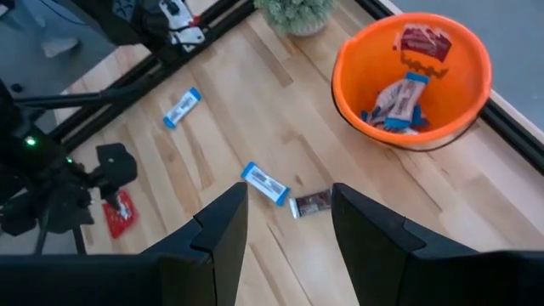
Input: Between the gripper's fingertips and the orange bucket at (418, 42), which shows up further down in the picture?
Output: the gripper's fingertips
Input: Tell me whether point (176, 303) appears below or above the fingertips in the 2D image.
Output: below
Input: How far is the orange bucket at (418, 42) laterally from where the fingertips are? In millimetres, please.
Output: right: 188 mm
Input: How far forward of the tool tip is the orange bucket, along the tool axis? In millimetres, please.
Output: 301 mm
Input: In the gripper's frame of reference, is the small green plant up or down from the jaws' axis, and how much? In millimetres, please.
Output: up: 107 mm
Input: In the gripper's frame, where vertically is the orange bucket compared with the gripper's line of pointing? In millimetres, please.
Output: up: 62 mm
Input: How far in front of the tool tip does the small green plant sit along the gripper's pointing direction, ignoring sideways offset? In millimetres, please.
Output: 408 mm
